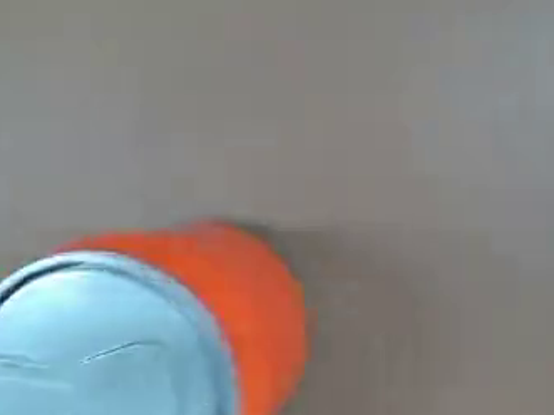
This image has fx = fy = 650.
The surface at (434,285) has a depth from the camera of 51.9 cm.
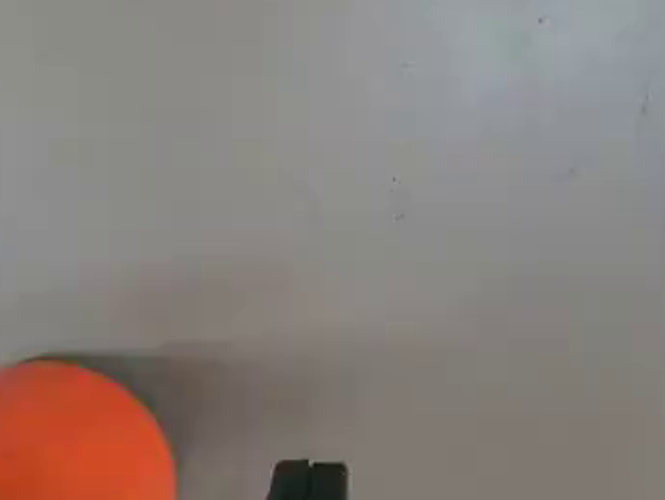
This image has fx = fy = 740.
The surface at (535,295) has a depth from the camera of 54.6 cm.
